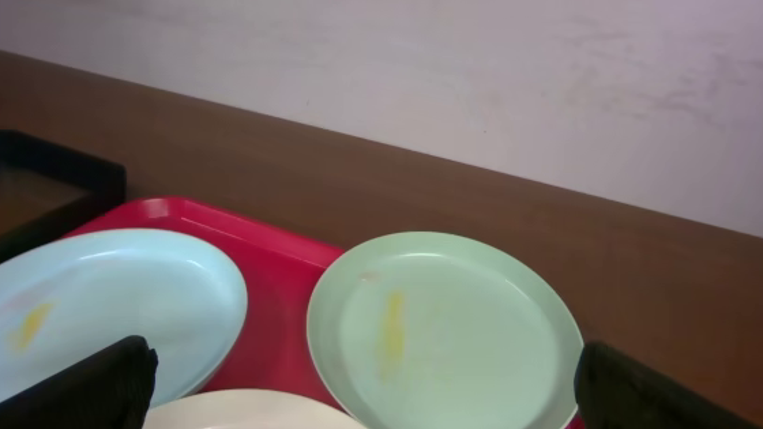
Measured along the approach axis, the fingertips are short of the green plate near column 461, row 330 by 177mm.
The Euclidean distance from the gripper fingertips to the blue plate near column 81, row 301 is 286mm.
From the hand's current position, the green plate near column 461, row 330 is to the right.
